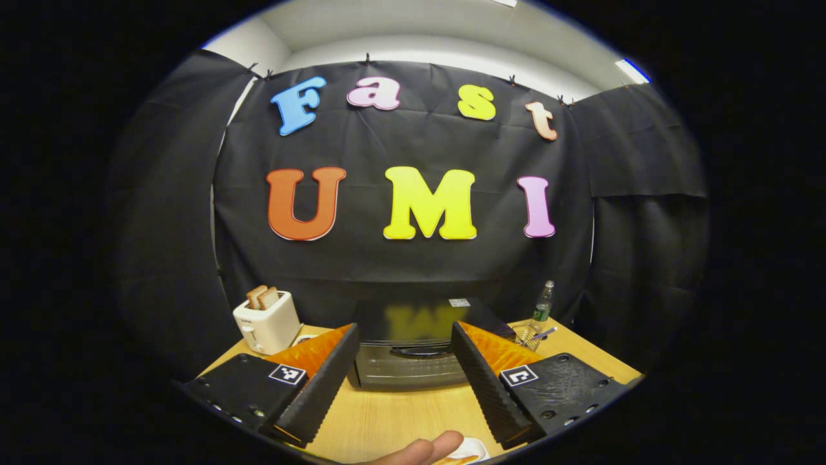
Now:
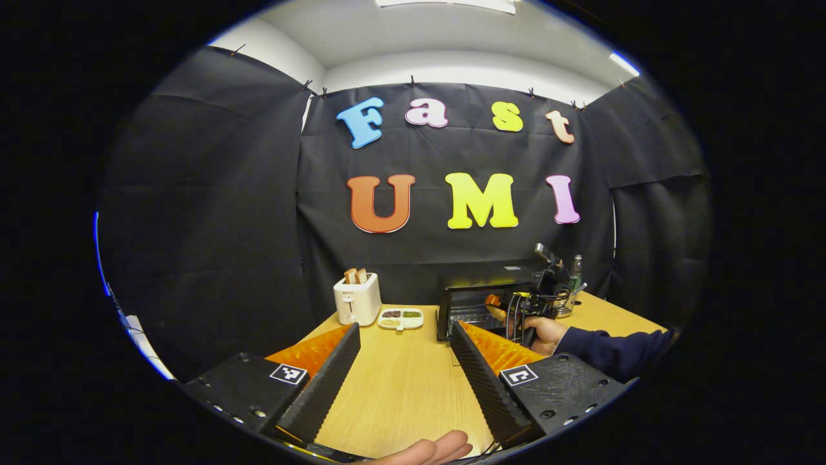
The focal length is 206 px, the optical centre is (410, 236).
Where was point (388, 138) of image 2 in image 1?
[322, 123]
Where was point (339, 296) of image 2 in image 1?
[239, 323]
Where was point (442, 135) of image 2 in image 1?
[390, 119]
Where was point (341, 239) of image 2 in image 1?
[257, 247]
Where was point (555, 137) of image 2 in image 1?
[534, 132]
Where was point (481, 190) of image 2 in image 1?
[431, 189]
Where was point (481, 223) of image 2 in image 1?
[428, 233]
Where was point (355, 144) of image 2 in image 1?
[282, 131]
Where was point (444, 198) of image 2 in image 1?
[381, 199]
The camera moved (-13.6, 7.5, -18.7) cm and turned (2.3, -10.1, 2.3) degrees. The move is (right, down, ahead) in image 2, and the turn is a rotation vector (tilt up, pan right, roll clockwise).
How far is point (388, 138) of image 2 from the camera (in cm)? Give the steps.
Same point in image 1: (322, 123)
Lens distortion: too large to triangulate
Depth by eye ≈ 89.8 cm
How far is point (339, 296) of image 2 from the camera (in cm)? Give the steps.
Same point in image 1: (239, 323)
Lens distortion: too large to triangulate
Depth by eye ≈ 57.0 cm
